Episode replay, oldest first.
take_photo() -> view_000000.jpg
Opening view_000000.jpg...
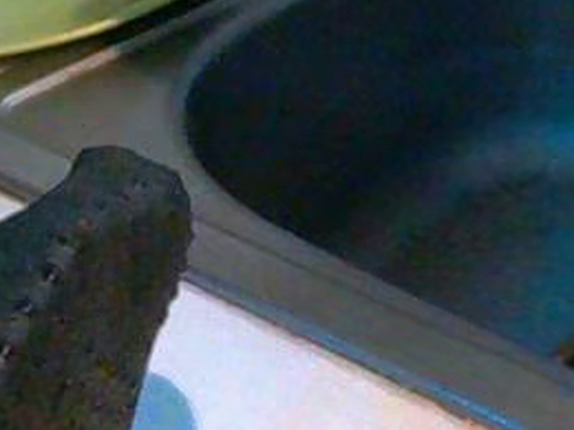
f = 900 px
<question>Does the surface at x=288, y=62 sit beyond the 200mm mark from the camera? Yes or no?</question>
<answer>yes</answer>
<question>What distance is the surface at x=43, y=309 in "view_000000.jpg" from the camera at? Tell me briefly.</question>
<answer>Depth: 72mm.</answer>
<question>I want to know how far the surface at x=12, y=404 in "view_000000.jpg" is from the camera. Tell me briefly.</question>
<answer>About 68mm.</answer>
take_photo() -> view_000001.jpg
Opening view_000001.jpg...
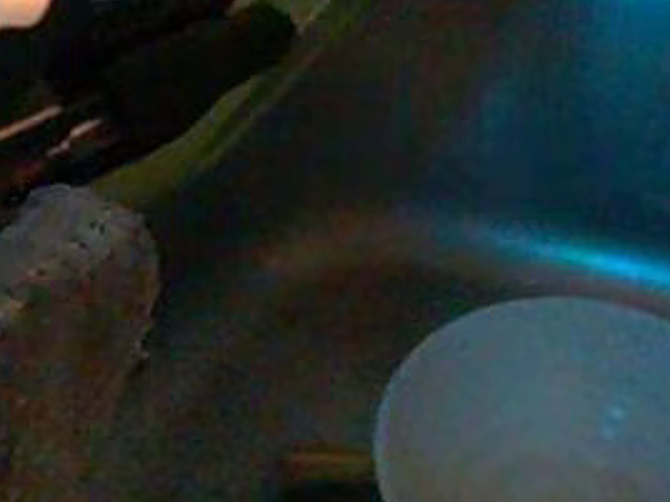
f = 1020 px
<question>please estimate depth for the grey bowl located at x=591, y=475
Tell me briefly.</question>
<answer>It's 419mm away.</answer>
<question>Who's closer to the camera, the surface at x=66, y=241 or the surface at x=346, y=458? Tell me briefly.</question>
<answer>Going with the surface at x=66, y=241.</answer>
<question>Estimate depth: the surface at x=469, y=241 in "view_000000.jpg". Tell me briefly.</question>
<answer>Estimated at 522mm.</answer>
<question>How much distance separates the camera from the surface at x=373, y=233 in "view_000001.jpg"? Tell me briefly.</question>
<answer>Roughly 561mm from the viewpoint.</answer>
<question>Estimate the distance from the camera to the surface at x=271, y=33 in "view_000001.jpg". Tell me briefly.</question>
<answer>Somewhere near 262mm.</answer>
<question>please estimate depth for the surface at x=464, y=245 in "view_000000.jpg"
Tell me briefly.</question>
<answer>520mm, roughly.</answer>
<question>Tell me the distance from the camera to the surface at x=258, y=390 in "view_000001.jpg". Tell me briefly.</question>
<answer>Close to 506mm.</answer>
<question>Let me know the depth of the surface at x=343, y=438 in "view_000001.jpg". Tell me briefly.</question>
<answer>Roughly 486mm from the viewpoint.</answer>
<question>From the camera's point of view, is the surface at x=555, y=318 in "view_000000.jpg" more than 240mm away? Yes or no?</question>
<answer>yes</answer>
